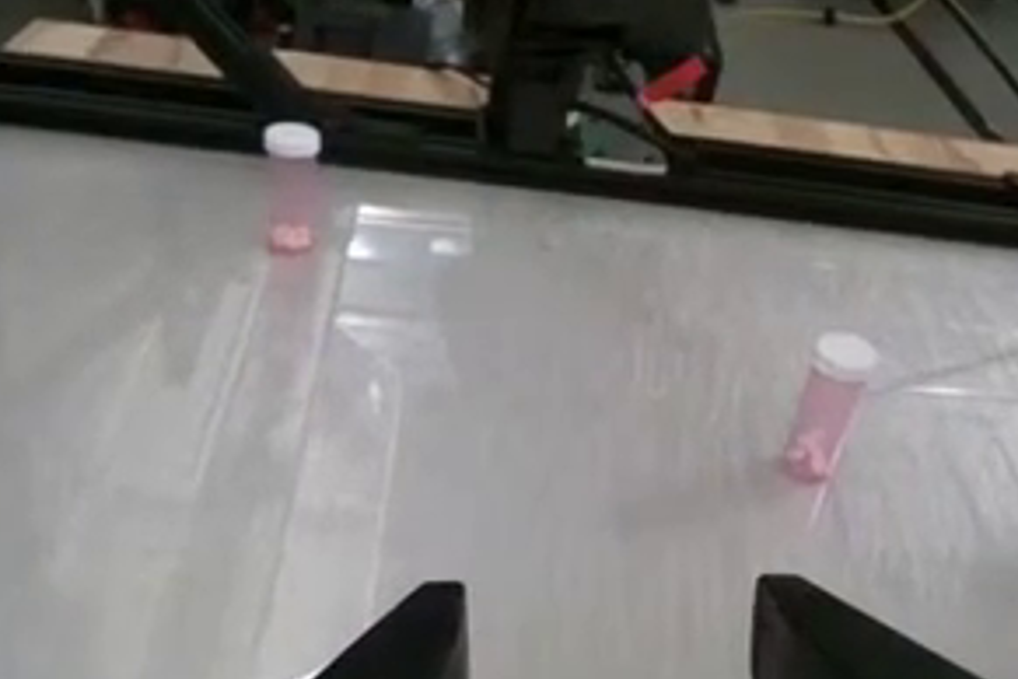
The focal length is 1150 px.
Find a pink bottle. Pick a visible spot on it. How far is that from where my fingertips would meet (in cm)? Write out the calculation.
Where the fingertips would meet: pixel (636, 642), depth ~ 10.9 cm
Pink bottle: pixel (848, 358), depth ~ 46.2 cm
Forward = object depth - fingertip depth = 46.2 - 10.9 = 35.3 cm
Right of the fingertips ~ 12.0 cm
Down from the fingertips ~ -5.4 cm
Straight-line distance = sqrt(forward**2 + right**2 + down**2) = sqrt(35.3**2 + 12.0**2 + (-5.4)**2) = 37.7 cm
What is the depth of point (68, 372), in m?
0.485
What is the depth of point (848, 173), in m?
0.738
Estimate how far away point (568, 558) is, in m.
0.433
